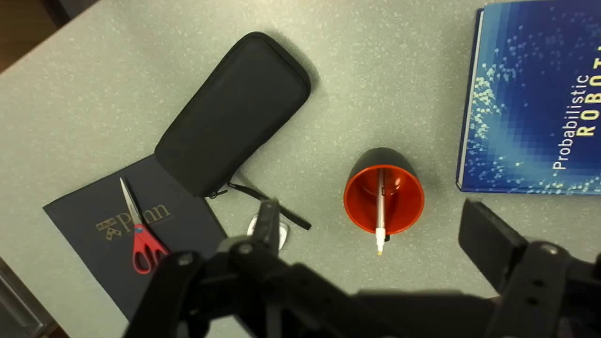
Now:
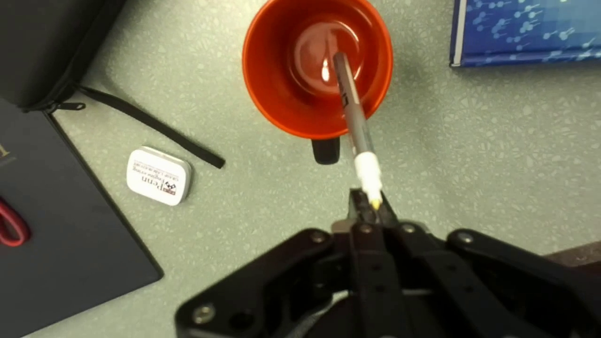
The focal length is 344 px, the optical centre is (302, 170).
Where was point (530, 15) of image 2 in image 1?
[500, 170]
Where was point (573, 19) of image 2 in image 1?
[523, 174]
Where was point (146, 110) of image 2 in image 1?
[263, 193]
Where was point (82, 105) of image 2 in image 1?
[225, 191]
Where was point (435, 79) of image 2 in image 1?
[447, 188]
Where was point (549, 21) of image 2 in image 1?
[510, 174]
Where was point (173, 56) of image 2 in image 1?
[285, 165]
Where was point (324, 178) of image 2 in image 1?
[375, 238]
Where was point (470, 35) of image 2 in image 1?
[467, 177]
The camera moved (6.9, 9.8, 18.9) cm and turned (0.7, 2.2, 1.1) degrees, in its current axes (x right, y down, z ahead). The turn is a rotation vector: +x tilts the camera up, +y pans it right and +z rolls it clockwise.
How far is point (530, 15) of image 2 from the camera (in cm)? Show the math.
Match in image 1: (500, 170)
Lens distortion: small
Without the rotation = (500, 170) rotated by (-0.7, -2.2, -1.1) degrees = (483, 171)
Parallax in y = 171 - 15 = 156 px
Pixels from centre = 171 - 170 = 1 px
Depth = (focal length * move down - pixels from centre * move ahead) / parallax = (344 * 9.8 - 1 * 18.9) / 156 = (3371.2 - 18.9) / 156 = 3352.3 / 156 = 21.5 cm
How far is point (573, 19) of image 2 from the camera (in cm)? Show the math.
Match in image 1: (523, 174)
Lens distortion: small
Without the rotation = (523, 174) rotated by (-0.7, -2.2, -1.1) degrees = (505, 174)
Parallax in y = 174 - 19 = 155 px
Pixels from centre = 174 - 170 = 4 px
Depth = (focal length * move down - pixels from centre * move ahead) / parallax = (344 * 9.8 - 4 * 18.9) / 155 = (3371.2 - 75.6) / 155 = 3295.6 / 155 = 21.3 cm
